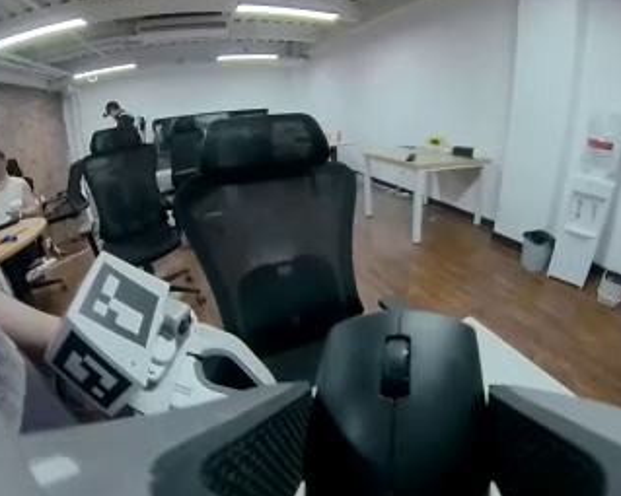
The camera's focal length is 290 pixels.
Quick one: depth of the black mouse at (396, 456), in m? 0.076 meters
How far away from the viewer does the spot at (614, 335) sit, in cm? 109.7 centimeters
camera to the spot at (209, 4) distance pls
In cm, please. 355.9 centimeters
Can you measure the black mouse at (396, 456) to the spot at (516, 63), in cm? 275.0 centimeters
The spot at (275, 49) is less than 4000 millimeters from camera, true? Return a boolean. false
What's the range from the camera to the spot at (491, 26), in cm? 201.3 centimeters
